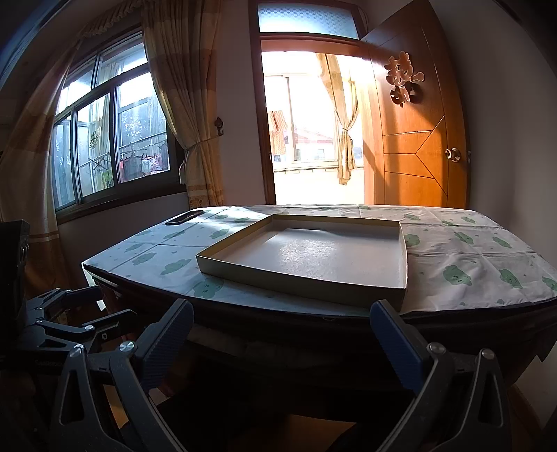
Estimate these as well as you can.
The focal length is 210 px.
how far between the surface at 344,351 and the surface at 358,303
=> ~5.8 centimetres.
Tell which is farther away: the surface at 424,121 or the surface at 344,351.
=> The surface at 424,121.
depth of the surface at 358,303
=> ~21.3 centimetres.
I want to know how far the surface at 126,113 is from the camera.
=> ~110.2 centimetres.
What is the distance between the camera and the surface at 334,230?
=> ~45.1 centimetres.
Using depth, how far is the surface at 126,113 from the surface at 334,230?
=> ~170.8 centimetres.
